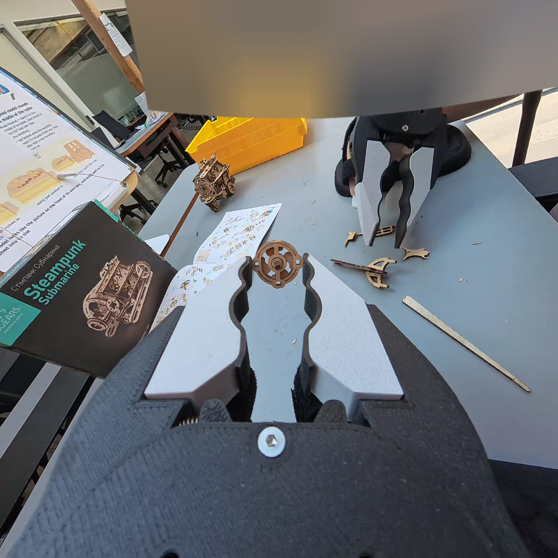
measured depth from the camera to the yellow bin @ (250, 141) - 557 millimetres.
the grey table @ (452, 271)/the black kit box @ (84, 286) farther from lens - The black kit box.
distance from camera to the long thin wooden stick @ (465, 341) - 192 millimetres.
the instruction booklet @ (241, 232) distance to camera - 431 millimetres.
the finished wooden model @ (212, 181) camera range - 511 millimetres.
